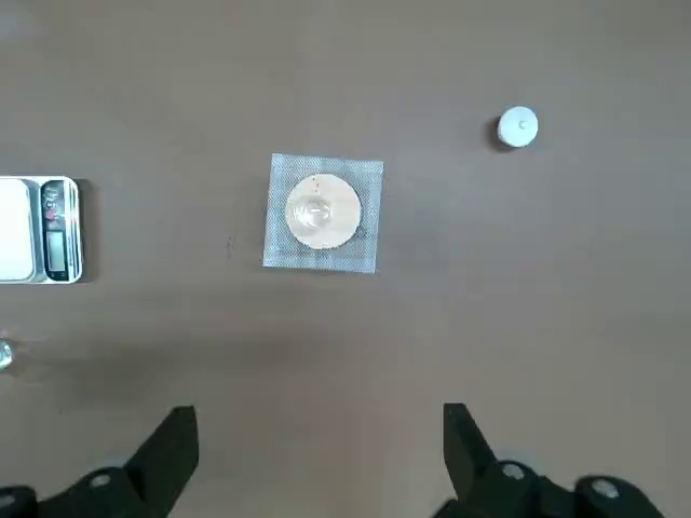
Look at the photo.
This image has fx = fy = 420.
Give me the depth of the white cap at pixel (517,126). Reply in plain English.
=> 21.5 in, roughly.
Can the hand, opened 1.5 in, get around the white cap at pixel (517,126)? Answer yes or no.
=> No
